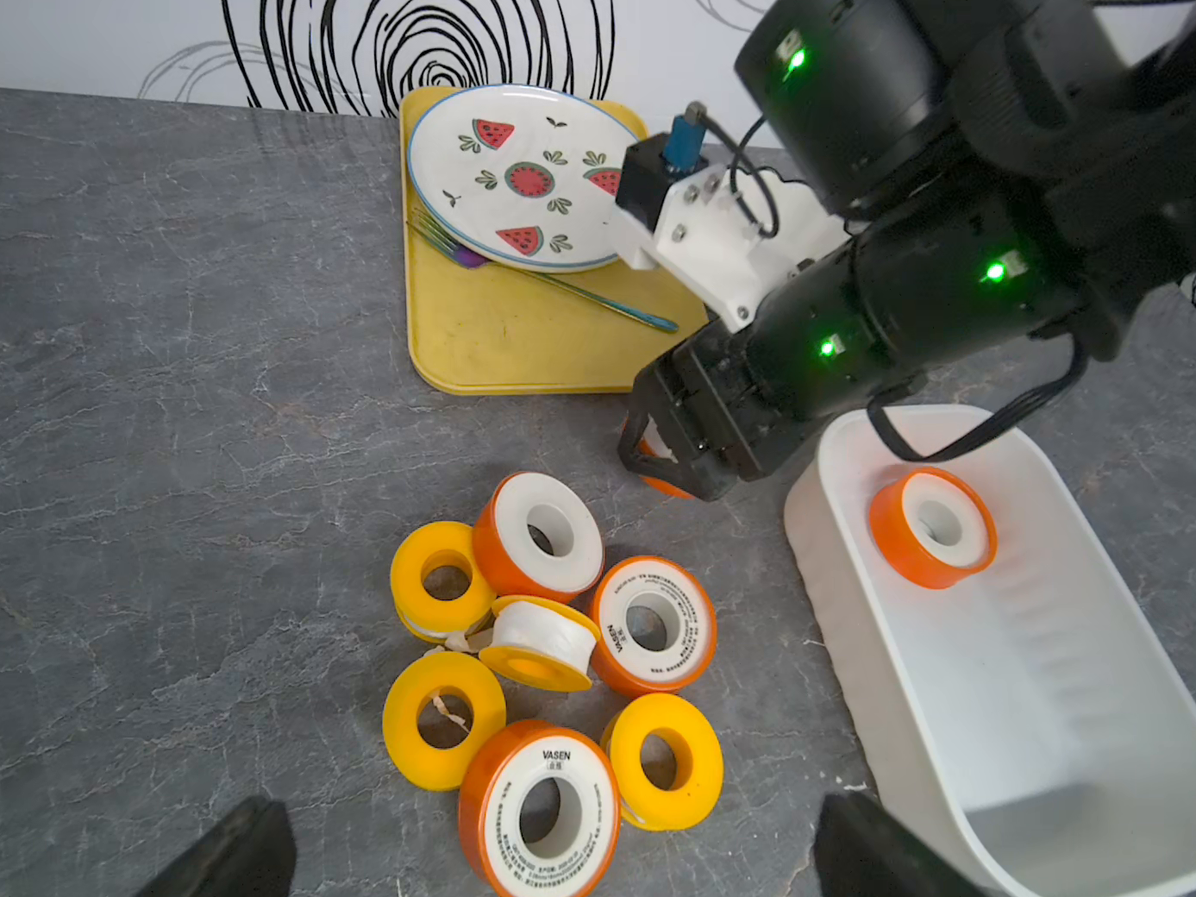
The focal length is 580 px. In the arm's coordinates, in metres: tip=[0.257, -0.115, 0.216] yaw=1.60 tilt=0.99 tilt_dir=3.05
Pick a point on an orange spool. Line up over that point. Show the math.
Orange spool: at (542, 875)
Spot straight below the gripper: (479, 828)
Error right in the image: about 0.029 m
Error up in the image: about -0.017 m
Image right, in the arm's axes = (cos(yaw), sin(yaw)) = (cos(1.60), sin(1.60)) = (-0.029, 1.000)
Image up, in the arm's axes = (-sin(yaw), cos(yaw)) = (-1.000, -0.029)
Move = error right * image right + error up * image up = 0.029 * (-0.029, 1.000) + (-0.017) * (-1.000, -0.029) = (0.016, 0.029) m
Target = tip + move = (0.257, -0.115) + (0.016, 0.029) = (0.273, -0.086) m
Length of the move = sqrt(0.016^2 + 0.029^2) = 0.033 m
Lined up before the move (within 0.02 m)? 0.033 >= 0.02, so no
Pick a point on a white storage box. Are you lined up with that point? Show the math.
White storage box: at (1042, 749)
Spot straight below the gripper: (479, 828)
Error right in the image: about 0.331 m
Error up in the image: about 0.037 m
Image right, in the arm's axes = (cos(yaw), sin(yaw)) = (cos(1.60), sin(1.60)) = (-0.029, 1.000)
Image up, in the arm's axes = (-sin(yaw), cos(yaw)) = (-1.000, -0.029)
Move = error right * image right + error up * image up = 0.331 * (-0.029, 1.000) + 0.037 * (-1.000, -0.029) = (-0.047, 0.330) m
Target = tip + move = (0.257, -0.115) + (-0.047, 0.330) = (0.210, 0.215) m
Length of the move = sqrt((-0.047)^2 + 0.330^2) = 0.333 m
Lined up (within 0.02 m)? 0.333 >= 0.02, so no
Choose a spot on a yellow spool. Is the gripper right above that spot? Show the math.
Yellow spool: at (657, 811)
Spot straight below the gripper: (479, 828)
Error right in the image: about 0.084 m
Error up in the image: about 0.007 m
Image right, in the arm's axes = (cos(yaw), sin(yaw)) = (cos(1.60), sin(1.60)) = (-0.029, 1.000)
Image up, in the arm's axes = (-sin(yaw), cos(yaw)) = (-1.000, -0.029)
Move = error right * image right + error up * image up = 0.084 * (-0.029, 1.000) + 0.007 * (-1.000, -0.029) = (-0.009, 0.084) m
Target = tip + move = (0.257, -0.115) + (-0.009, 0.084) = (0.248, -0.031) m
Length of the move = sqrt((-0.009)^2 + 0.084^2) = 0.084 m
Lined up (within 0.02 m)? 0.084 >= 0.02, so no
